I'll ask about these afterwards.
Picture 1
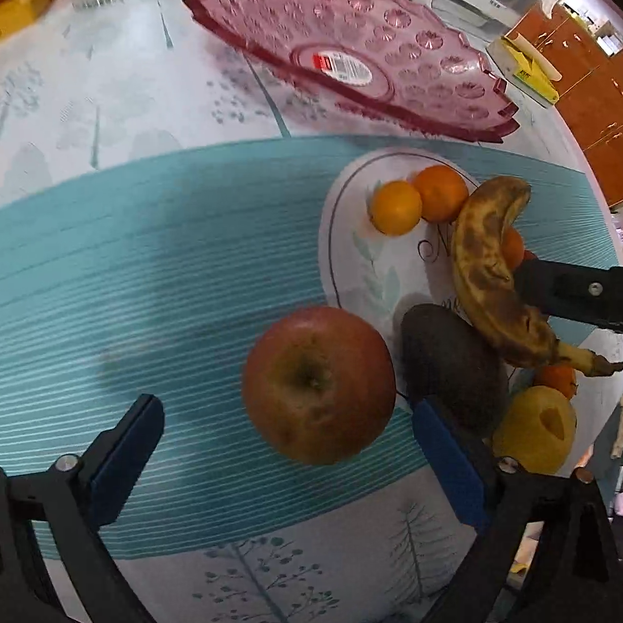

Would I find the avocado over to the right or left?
right
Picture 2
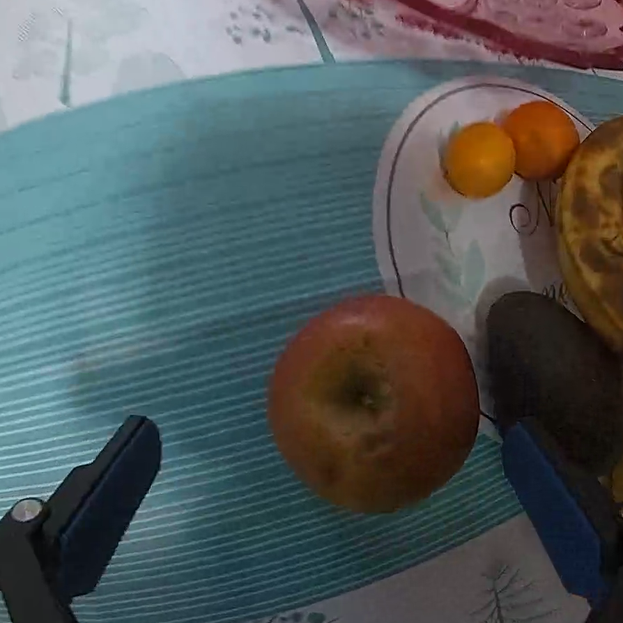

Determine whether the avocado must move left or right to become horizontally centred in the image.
left
